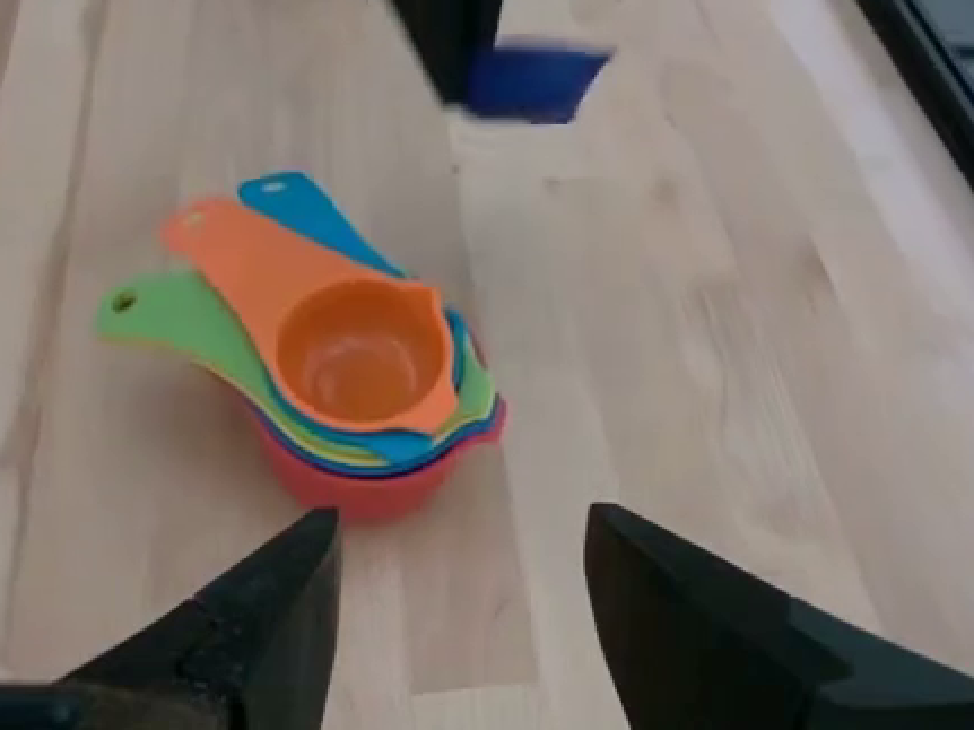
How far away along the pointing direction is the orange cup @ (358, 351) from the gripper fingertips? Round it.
6 inches.
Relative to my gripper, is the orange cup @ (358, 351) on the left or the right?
Left.
